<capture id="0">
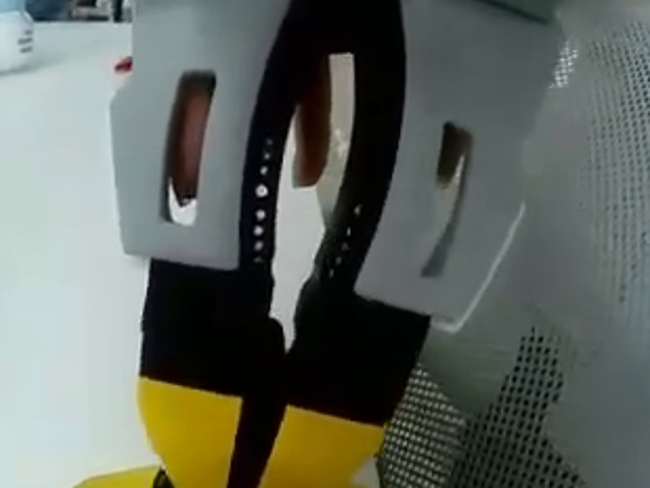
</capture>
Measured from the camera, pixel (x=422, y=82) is 7 centimetres away.
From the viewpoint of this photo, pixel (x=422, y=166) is 8 centimetres away.
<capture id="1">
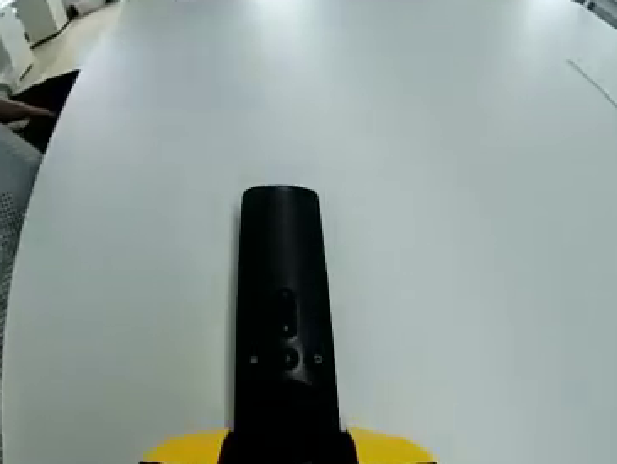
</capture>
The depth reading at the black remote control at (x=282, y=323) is 13 centimetres.
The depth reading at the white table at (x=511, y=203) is 19 centimetres.
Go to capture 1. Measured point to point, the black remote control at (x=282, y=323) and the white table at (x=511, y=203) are 15 centimetres apart.
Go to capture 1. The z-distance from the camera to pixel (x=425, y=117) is 23 centimetres.
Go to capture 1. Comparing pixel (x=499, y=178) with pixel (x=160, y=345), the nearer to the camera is pixel (x=160, y=345).
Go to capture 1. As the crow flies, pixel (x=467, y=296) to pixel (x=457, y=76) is 21 centimetres.
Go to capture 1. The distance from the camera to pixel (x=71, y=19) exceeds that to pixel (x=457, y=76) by 300 centimetres.
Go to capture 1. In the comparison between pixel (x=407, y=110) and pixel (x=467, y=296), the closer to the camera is pixel (x=467, y=296).
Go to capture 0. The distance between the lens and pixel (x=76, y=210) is 24 centimetres.
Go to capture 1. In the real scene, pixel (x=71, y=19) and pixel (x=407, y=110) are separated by 518 centimetres, point to point.
